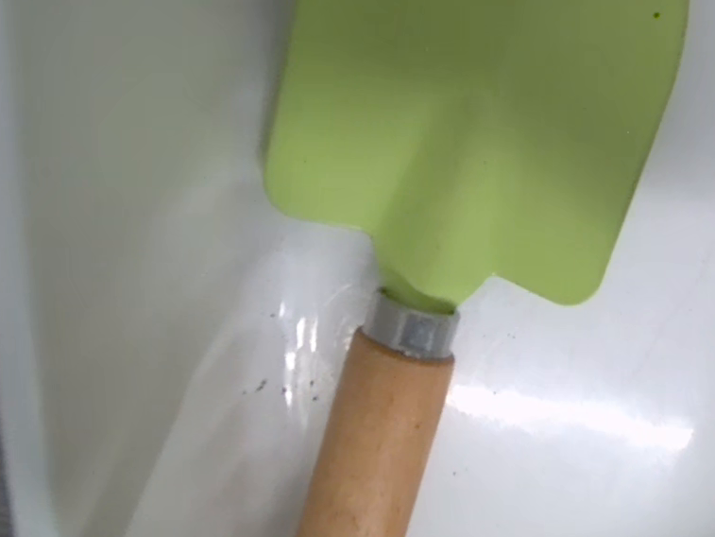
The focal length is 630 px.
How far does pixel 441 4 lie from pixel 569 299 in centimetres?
6.0

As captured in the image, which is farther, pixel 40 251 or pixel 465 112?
pixel 465 112

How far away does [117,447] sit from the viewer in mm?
112

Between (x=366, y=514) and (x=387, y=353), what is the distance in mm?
31

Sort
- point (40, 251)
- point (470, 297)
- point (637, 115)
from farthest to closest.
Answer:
point (470, 297) > point (637, 115) > point (40, 251)

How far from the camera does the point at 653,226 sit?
0.13 m

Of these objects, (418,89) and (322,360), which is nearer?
(418,89)

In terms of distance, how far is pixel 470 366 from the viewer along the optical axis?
149mm

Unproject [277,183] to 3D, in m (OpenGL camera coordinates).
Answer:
(-0.014, 0.016, -0.135)

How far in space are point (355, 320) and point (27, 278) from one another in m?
0.07

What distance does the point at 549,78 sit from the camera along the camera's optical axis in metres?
0.12

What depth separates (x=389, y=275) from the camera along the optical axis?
133mm

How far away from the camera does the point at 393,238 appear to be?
13.2 centimetres

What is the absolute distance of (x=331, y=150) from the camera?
131mm

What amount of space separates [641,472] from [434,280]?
78 mm

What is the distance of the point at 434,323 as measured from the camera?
0.13 meters

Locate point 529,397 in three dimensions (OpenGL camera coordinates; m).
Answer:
(0.042, -0.029, -0.150)
